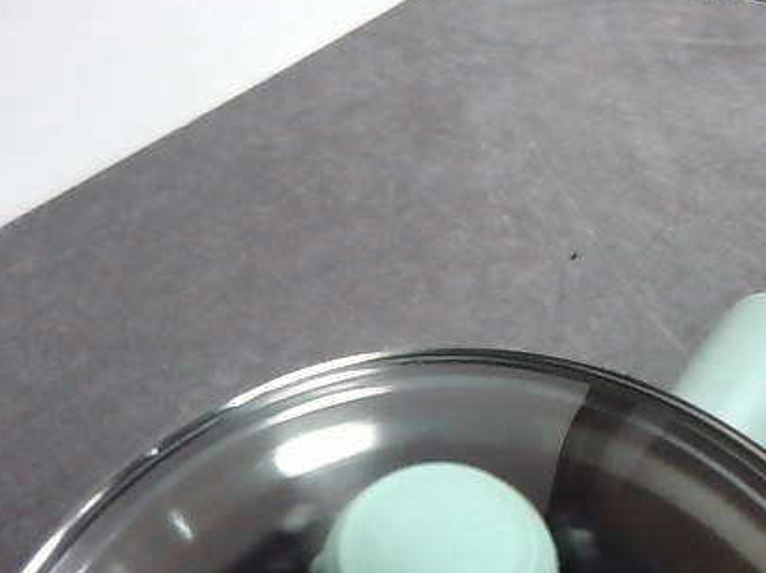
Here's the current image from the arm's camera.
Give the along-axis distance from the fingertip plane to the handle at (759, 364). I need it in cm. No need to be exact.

Around 10 centimeters to go.

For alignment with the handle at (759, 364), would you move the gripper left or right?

My answer: right.

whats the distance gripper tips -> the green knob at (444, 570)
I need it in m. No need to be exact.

0.02 meters, roughly.

